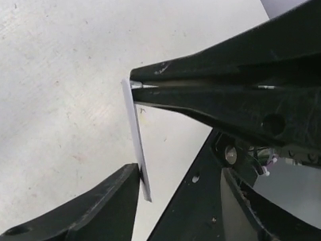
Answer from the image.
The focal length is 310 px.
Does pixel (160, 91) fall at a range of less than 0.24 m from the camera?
yes
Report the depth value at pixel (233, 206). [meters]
about 0.102 m
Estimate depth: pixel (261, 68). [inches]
about 4.6 in
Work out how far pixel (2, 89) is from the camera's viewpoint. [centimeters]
about 28.5 cm
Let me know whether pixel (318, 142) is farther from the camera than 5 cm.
yes
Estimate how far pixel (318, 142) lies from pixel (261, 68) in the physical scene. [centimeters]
about 3.7 cm
